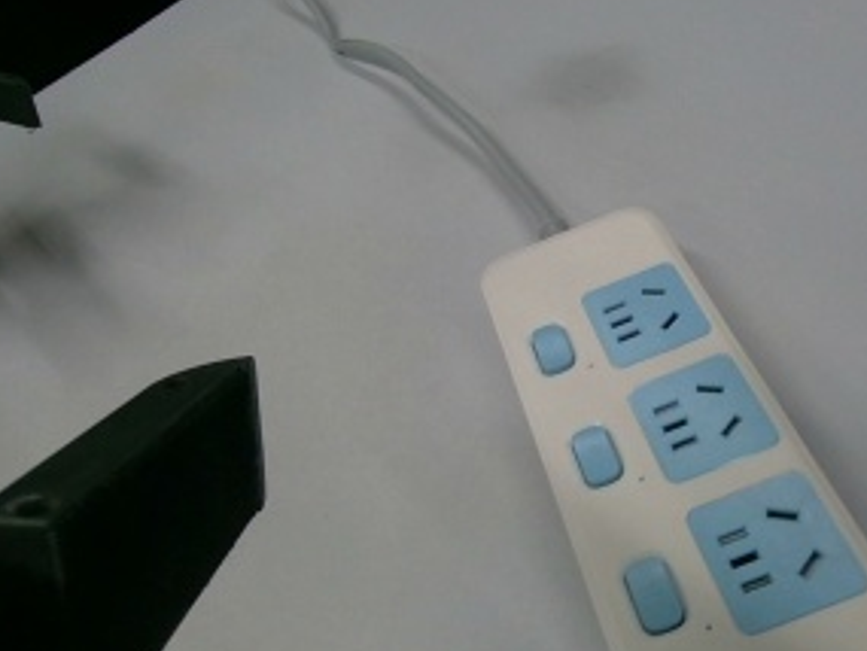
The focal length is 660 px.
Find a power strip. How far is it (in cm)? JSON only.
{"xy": [740, 588], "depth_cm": 16.4}
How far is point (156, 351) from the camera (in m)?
0.316
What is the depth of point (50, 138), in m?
0.481
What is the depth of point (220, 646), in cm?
22.3
